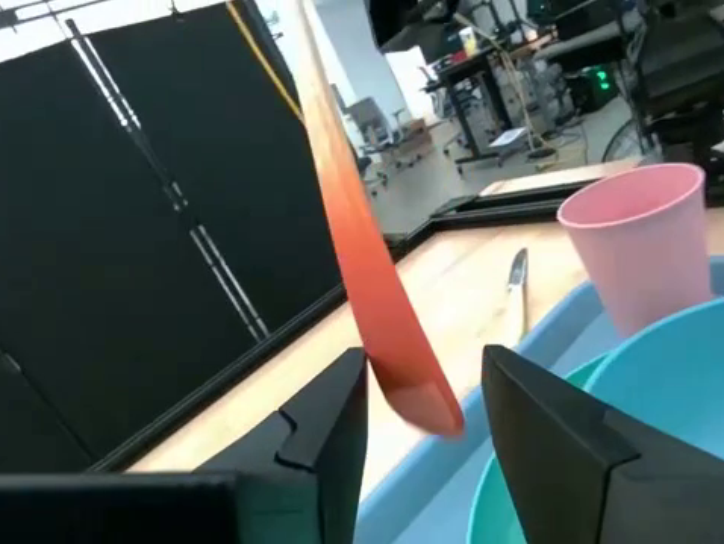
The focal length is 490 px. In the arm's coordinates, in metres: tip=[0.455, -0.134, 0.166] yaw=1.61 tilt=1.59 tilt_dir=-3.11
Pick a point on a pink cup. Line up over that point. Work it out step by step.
Pink cup: pixel (639, 240)
Going straight down, the gripper lands at: (420, 361)
Error right in the picture ≈ 0.119 m
Error up in the picture ≈ 0.163 m
Picture right, in the arm's axes = (cos(yaw), sin(yaw)) = (cos(1.61), sin(1.61)) = (-0.039, 0.999)
Picture up, in the arm's axes = (-sin(yaw), cos(yaw)) = (-0.999, -0.039)
Move = error right · picture right + error up · picture up = 0.119 · (-0.039, 0.999) + 0.163 · (-0.999, -0.039) = (-0.167, 0.113) m
Target = tip + move = (0.455, -0.134) + (-0.167, 0.113) = (0.288, -0.021) m
Length of the move = √((-0.167)² + 0.113²) = 0.202 m
Lined up already (within 0.02 m)? 0.202 ≥ 0.02, so no
